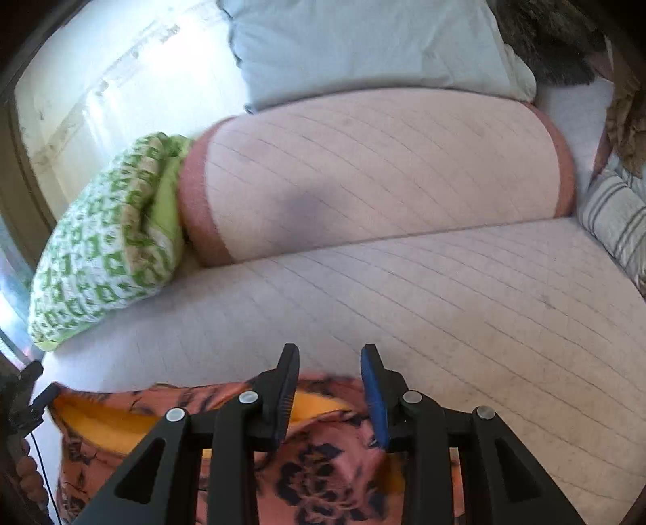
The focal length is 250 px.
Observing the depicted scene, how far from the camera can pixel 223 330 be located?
0.263m

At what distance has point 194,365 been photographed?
0.762 feet

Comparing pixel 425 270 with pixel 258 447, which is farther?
pixel 425 270

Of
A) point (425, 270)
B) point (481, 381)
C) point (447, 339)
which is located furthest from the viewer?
point (425, 270)

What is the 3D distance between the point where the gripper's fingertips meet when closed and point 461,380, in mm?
128

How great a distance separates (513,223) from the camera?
1.006 ft

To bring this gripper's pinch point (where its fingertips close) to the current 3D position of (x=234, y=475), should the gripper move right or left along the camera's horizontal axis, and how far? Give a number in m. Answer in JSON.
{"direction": "left", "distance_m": 0.023}

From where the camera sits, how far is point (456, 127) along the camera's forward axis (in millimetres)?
285

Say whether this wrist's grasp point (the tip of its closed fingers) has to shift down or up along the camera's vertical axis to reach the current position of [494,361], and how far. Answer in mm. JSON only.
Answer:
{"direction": "down", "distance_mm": 32}

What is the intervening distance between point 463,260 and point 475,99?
29.9cm

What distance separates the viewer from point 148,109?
0.449 meters

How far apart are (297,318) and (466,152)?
0.338 meters

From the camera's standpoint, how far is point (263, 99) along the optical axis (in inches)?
14.43

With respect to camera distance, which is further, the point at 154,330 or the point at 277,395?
the point at 154,330

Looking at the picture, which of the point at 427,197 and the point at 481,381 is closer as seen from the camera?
the point at 481,381

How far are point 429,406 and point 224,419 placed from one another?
65 mm

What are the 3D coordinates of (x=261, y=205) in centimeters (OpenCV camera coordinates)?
(-9.5, -11.7, 35.0)

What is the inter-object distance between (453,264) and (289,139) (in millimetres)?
281

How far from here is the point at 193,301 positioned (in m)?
0.308

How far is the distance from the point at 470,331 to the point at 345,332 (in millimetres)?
122

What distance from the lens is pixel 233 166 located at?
0.331 meters

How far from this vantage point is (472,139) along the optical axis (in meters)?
0.286

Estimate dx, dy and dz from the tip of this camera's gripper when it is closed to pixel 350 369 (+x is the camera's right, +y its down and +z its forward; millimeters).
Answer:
(20, 37, 76)

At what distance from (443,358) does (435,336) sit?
0.079ft

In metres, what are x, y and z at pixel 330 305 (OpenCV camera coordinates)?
(0.005, 0.023, 0.263)

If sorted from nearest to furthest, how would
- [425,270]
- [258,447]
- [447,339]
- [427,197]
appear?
1. [258,447]
2. [447,339]
3. [425,270]
4. [427,197]

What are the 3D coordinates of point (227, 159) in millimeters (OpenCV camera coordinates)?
(-152, -194, 330)
